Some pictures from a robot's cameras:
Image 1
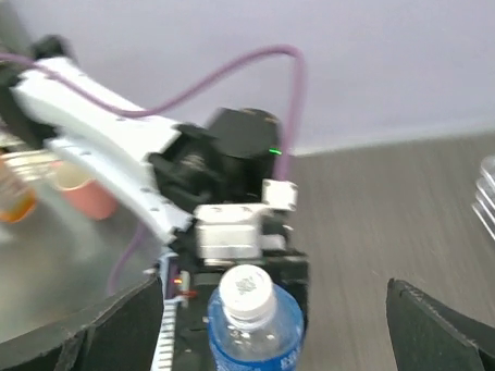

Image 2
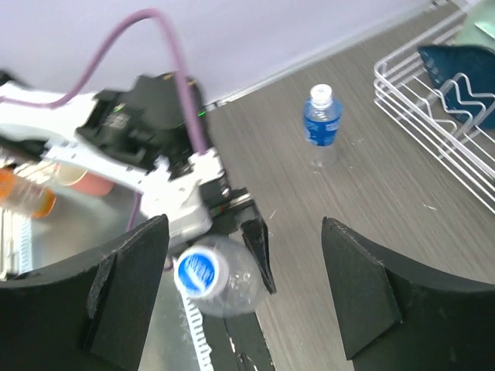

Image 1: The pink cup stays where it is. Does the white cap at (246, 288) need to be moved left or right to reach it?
left
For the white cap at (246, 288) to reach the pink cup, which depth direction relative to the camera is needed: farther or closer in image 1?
farther
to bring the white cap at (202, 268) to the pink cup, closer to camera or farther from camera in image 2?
farther
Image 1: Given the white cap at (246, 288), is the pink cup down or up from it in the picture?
up
